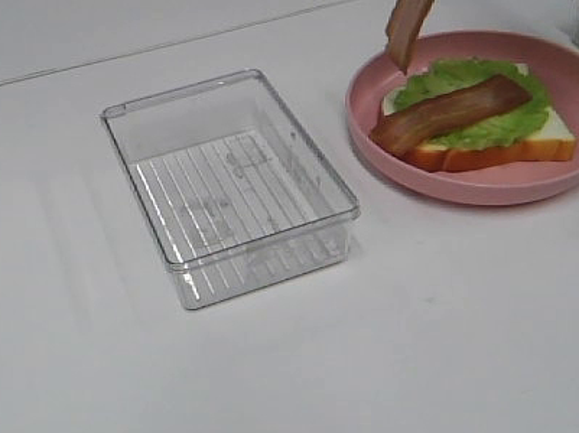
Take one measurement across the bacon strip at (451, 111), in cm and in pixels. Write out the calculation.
Physical size ≈ 12.2 cm
Edge pixels: (375, 143), (517, 84)
Apparent size = √((517 − 375)² + (143 − 84)²) = 154 px
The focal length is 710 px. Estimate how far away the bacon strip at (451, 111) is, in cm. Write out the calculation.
Depth = focal length × physical size ÷ apparent size = 710 × 12.2 ÷ 154 = 56.2 cm
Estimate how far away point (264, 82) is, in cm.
56.3
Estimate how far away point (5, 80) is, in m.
0.680
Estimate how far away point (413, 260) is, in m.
0.496
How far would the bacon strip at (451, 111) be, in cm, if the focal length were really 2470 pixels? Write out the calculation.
Depth = focal length × physical size ÷ apparent size = 2470 × 12.2 ÷ 154 = 195.7 cm
